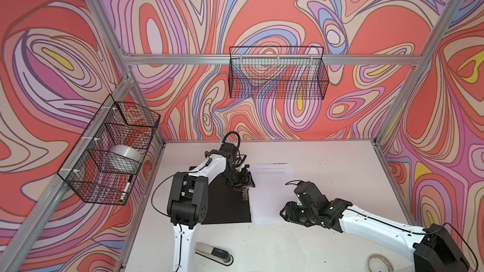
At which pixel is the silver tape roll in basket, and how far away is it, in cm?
(127, 151), 75.8 cm
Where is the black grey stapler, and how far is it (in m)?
(221, 256), 0.799 m
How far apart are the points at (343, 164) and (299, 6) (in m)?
0.71
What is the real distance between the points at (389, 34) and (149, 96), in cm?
105.2
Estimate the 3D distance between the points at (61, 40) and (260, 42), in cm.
63.4
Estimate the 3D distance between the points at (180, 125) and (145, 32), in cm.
45.0
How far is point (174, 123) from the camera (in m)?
1.19
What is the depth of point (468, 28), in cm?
73.7
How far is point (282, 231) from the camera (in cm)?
91.3
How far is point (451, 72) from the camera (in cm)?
80.4
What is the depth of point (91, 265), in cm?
74.8
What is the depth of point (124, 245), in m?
0.92
